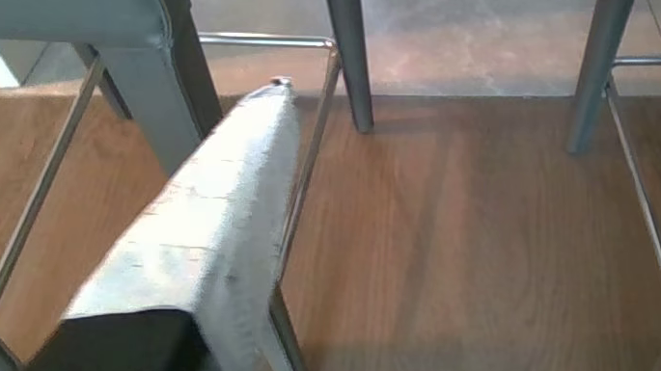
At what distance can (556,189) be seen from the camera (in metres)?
0.860

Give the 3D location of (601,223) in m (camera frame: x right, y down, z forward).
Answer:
(0.373, 0.054, 0.816)

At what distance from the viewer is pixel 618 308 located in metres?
0.745

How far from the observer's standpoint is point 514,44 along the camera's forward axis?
3.414 ft

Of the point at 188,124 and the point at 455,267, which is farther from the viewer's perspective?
the point at 455,267

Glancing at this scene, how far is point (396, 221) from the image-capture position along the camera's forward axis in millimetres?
865

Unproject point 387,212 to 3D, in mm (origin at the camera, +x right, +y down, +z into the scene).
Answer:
(83, 38, 876)

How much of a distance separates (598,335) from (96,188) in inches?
28.05

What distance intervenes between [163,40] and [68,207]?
0.683m

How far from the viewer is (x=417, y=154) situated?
3.047 ft

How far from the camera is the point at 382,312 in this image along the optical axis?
792 millimetres

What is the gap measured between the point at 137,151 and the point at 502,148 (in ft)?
1.792

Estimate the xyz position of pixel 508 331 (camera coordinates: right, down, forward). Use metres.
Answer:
(0.218, 0.178, 0.752)

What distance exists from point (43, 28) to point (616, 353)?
67.5 cm

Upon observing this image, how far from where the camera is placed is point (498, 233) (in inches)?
32.75

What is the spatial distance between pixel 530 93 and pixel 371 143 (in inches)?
10.65

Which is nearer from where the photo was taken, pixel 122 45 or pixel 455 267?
pixel 122 45

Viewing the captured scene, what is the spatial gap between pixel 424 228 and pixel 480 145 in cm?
16.9

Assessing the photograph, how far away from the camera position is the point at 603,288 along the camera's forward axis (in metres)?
0.763

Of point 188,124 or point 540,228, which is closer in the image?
point 188,124

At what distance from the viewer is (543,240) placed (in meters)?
0.816
